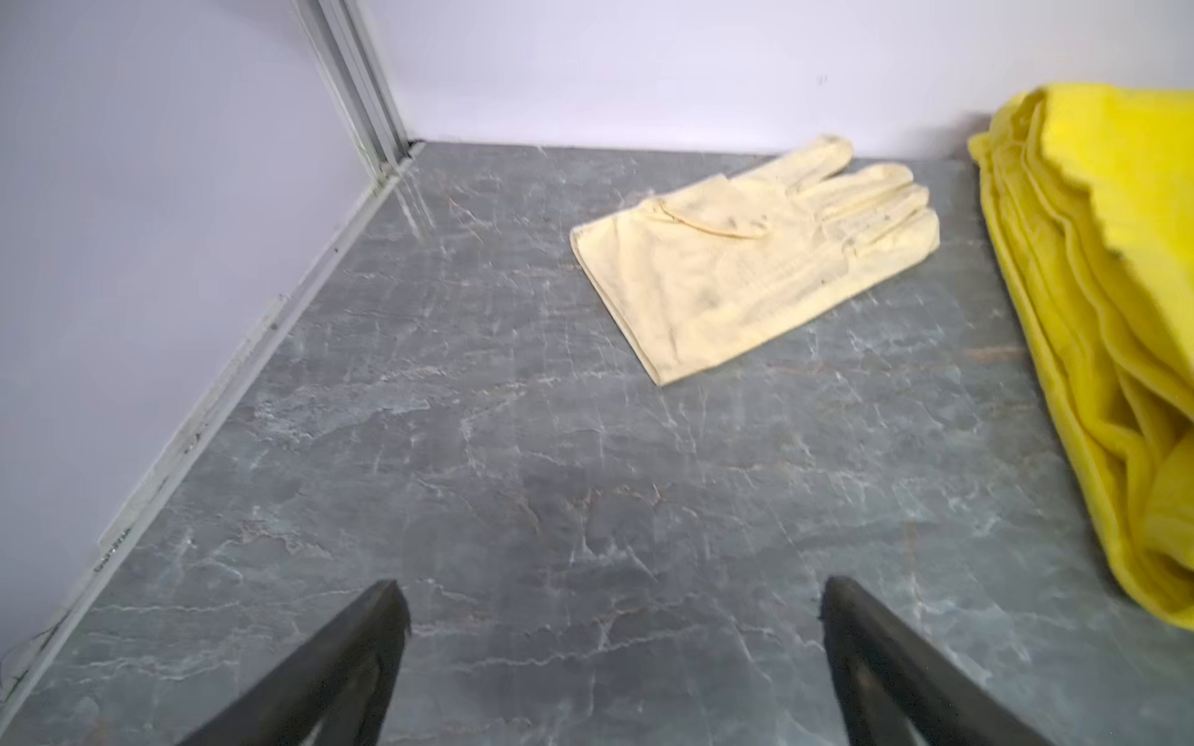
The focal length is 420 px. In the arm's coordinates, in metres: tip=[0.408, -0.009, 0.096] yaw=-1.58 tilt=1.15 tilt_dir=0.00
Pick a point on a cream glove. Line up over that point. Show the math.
Cream glove: at (756, 258)
Where the gripper would land: (608, 655)
Gap right in the image ≈ 0.100 m
Gap up in the image ≈ 0.203 m
Image right, in the arm's axes = (cos(yaw), sin(yaw)) = (cos(-1.58), sin(-1.58)) = (-0.009, -1.000)
Image up, in the arm's axes = (-sin(yaw), cos(yaw)) = (1.000, -0.009)
Move = gap right × image right + gap up × image up = 0.100 × (-0.009, -1.000) + 0.203 × (1.000, -0.009) = (0.202, -0.102) m
Goal = tip + move = (0.408, -0.009) + (0.202, -0.102) = (0.610, -0.111) m
Distance to move = √(0.202² + (-0.102)²) = 0.226 m
Already lined up (within 0.02 m)? 0.226 ≥ 0.02, so no
